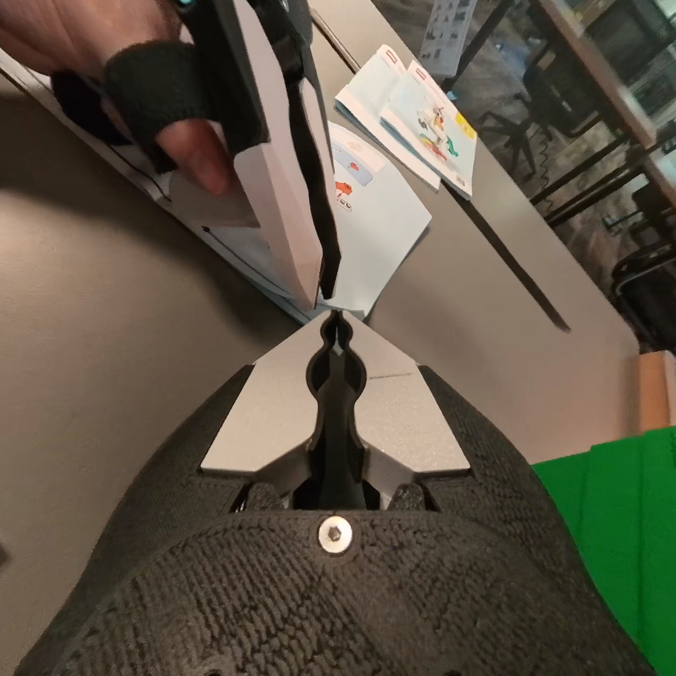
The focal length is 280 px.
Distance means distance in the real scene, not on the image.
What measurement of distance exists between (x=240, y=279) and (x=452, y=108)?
410 millimetres

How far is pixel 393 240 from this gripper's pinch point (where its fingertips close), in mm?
101

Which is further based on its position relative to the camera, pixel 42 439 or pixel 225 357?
pixel 225 357

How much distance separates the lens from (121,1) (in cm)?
9.2

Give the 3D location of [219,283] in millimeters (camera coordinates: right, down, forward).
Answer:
(-62, -29, 148)

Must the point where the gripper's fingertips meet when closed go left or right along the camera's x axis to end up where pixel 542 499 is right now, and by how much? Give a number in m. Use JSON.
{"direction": "right", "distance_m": 0.043}

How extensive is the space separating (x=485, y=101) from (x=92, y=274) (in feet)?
12.128

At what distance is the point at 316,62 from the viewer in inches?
10.54

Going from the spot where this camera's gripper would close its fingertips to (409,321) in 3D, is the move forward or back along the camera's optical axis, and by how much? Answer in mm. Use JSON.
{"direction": "forward", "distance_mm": 51}

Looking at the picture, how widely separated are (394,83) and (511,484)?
1.344ft

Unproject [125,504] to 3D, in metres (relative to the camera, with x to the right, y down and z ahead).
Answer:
(-0.044, 0.034, 0.058)

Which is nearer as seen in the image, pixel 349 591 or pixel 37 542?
pixel 349 591

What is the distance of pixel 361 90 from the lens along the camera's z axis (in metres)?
0.279

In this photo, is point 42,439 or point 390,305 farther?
point 390,305

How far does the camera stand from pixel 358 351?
0.339 ft

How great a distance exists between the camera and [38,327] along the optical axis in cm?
10.8

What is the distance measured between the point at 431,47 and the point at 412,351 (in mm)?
2419

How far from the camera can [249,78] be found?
8.5 centimetres

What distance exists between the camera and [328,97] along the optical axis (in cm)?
25.6

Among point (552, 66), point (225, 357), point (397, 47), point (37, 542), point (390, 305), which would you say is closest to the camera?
point (37, 542)

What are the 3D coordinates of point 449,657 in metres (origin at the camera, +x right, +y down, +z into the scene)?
(0.015, 0.043, 0.038)

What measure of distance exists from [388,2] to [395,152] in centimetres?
341.0

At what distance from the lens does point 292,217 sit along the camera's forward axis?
0.106 metres

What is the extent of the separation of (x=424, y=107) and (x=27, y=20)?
35.2 cm

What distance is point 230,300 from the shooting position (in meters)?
0.147

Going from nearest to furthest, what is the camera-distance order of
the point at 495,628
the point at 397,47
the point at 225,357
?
the point at 495,628 < the point at 225,357 < the point at 397,47

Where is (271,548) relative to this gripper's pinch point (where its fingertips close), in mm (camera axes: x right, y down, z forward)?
(-11, 49, -105)
